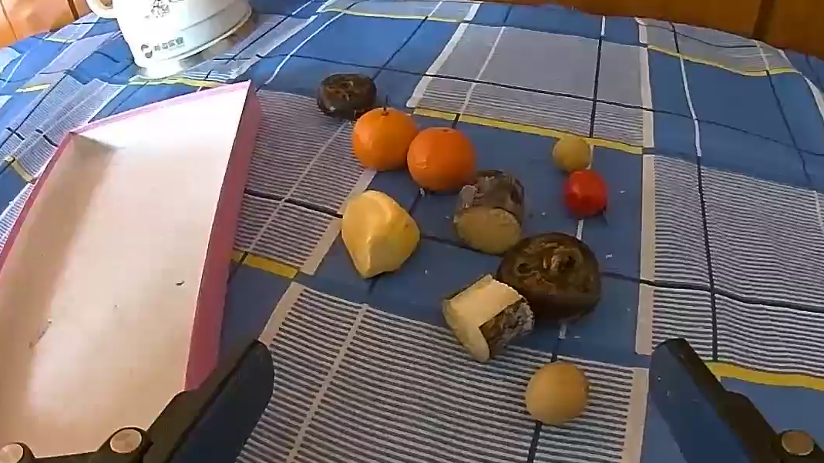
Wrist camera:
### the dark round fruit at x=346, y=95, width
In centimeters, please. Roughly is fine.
5

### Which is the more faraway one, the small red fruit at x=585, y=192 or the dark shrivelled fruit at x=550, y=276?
small red fruit

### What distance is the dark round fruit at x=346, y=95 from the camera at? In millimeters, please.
323

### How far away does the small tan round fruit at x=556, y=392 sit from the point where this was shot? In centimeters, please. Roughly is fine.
17

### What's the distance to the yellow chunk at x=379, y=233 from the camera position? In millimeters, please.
224

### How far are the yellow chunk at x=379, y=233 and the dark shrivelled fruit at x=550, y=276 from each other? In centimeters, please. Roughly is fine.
8

